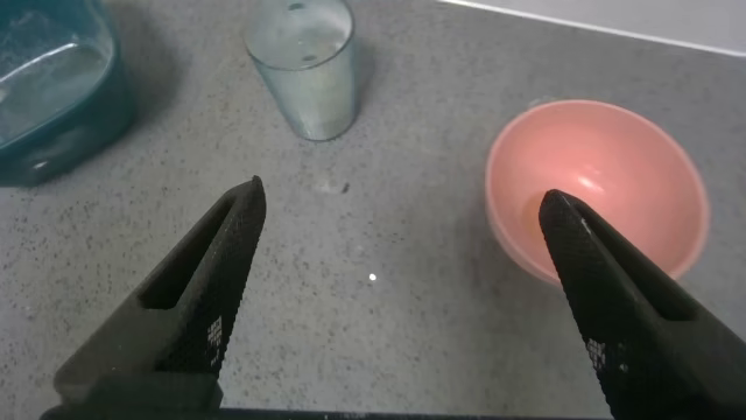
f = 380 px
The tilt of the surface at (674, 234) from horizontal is 66 degrees.
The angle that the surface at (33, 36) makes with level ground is 59 degrees.
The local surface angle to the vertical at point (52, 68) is 85 degrees.
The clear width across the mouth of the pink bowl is 14 cm.
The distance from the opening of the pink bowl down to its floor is 6 cm.
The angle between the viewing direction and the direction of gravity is 22 degrees.
